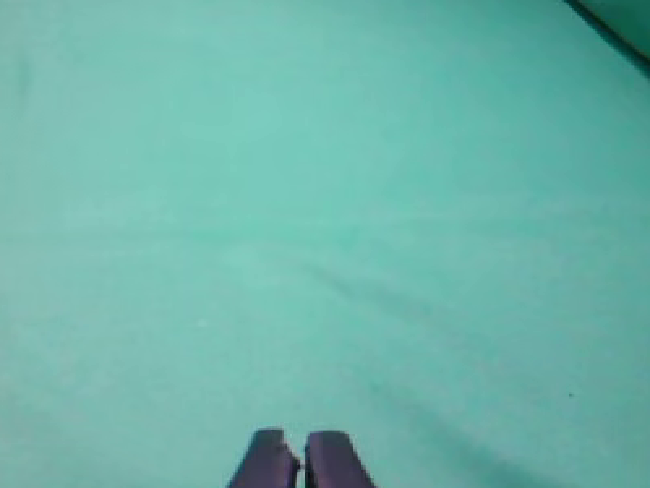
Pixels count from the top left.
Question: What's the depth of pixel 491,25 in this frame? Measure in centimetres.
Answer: about 57.5 centimetres

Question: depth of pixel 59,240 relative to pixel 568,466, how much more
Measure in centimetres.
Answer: about 8.1 centimetres

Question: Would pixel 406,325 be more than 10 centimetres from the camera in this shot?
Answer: yes

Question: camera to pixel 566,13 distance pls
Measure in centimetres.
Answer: about 59.0 centimetres

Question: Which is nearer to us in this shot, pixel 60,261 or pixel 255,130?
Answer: pixel 60,261

